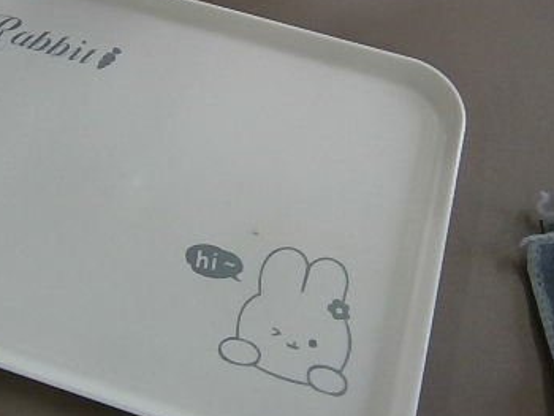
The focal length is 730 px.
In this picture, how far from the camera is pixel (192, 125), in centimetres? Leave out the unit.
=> 38.7
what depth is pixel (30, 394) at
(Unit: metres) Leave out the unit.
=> 0.327
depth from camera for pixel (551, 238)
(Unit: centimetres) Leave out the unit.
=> 36.4
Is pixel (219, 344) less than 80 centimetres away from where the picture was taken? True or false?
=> True.
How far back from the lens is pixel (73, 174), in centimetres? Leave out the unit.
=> 36.9
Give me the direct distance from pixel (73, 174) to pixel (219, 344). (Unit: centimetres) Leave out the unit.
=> 11.4
